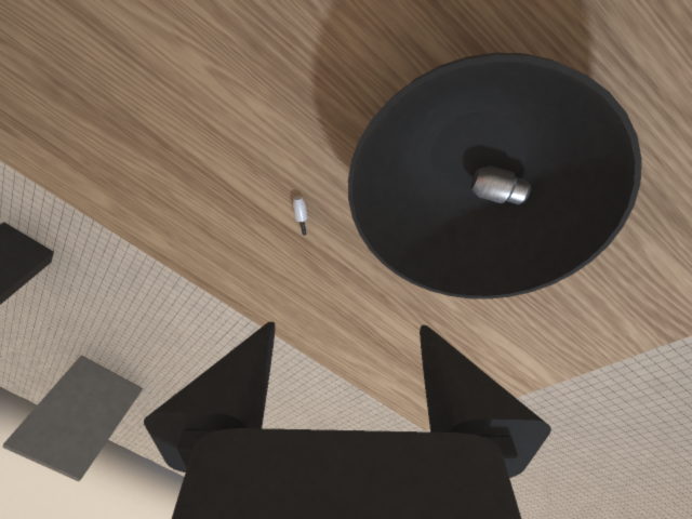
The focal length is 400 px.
the plug located at column 500, row 185 forward separation from the gripper tips along the gripper's pointing direction ... 14 cm
required lateral move for the plug located at column 500, row 185 ... right
point column 425, row 181 left/right of gripper ... right
the bowl located at column 507, row 132 left-right relation to gripper ... right
TCP advance needed to reach the plug located at column 300, row 212 ... 19 cm
the plug located at column 300, row 212 lateral side vs the fingertips ... left
